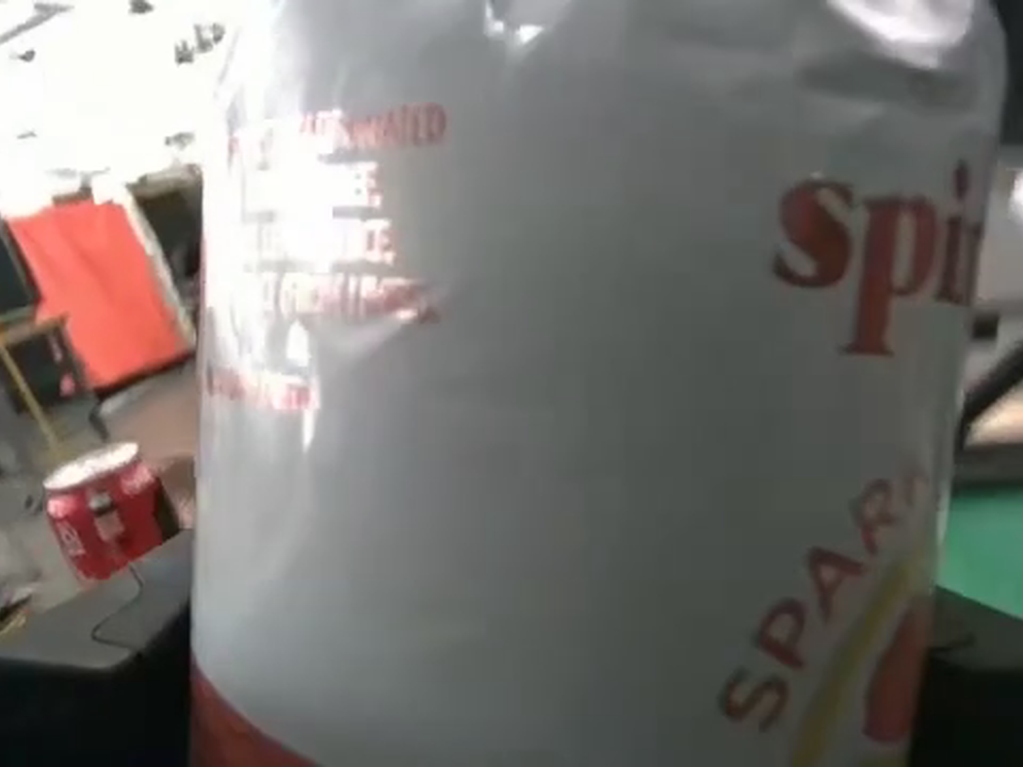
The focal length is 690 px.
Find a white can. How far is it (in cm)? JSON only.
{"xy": [595, 216], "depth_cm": 4.8}
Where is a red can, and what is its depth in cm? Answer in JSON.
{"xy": [107, 503], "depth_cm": 36.6}
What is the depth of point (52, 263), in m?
4.854
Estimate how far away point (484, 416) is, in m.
0.050
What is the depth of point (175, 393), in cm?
511.4
